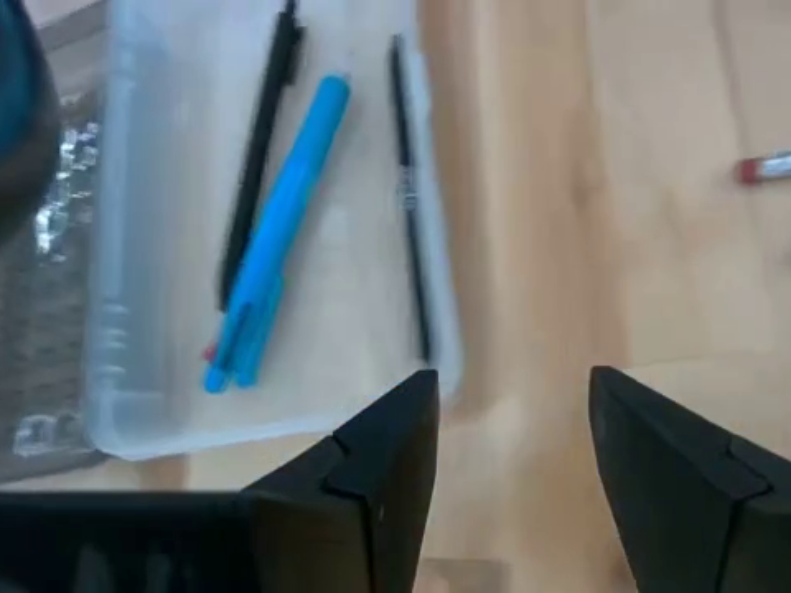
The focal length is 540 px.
A mislabeled point sits on the blue pen at <251, 315> although it was supposed to mark the black pen at <407, 173>. Is the mistake an offset to the left or right?
Left.
Which is nearer the left edge of the frame, the black pen at <407, 173> or the blue pen at <251, 315>?
The blue pen.
